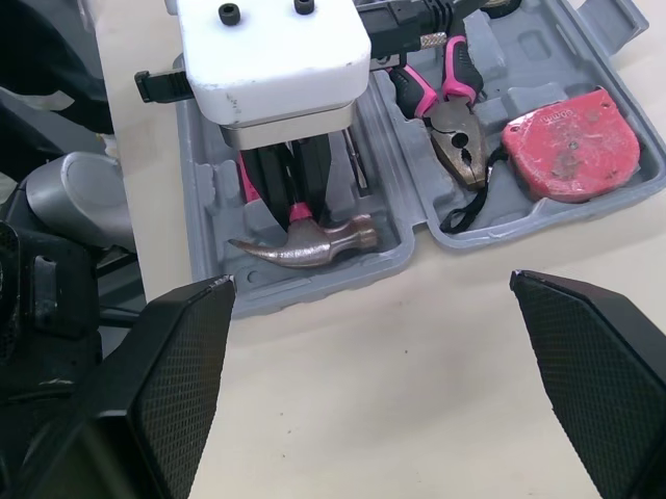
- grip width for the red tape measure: 6.0 cm
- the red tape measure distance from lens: 21.1 cm
